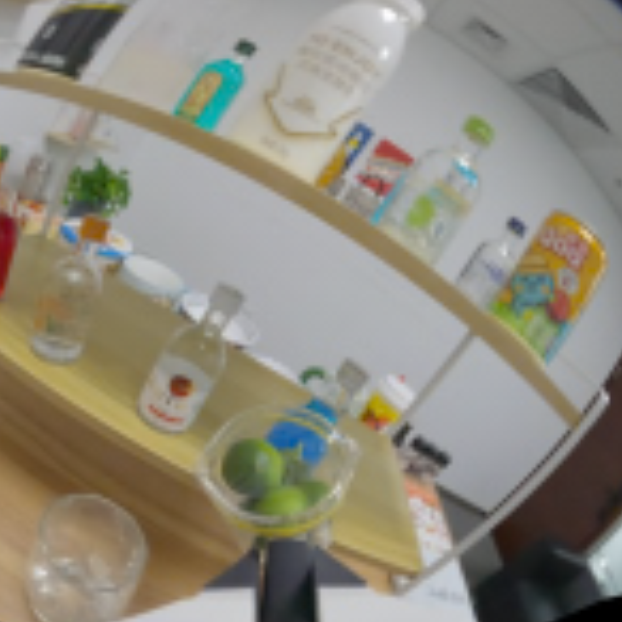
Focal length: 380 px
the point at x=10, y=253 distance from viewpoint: 0.20 meters
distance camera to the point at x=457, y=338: 2.12 meters
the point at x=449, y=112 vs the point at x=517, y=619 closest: the point at x=517, y=619
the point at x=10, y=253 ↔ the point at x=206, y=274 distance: 1.86 meters
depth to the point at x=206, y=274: 2.02 meters
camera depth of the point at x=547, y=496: 2.12 meters
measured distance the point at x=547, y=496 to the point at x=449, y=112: 2.66 meters
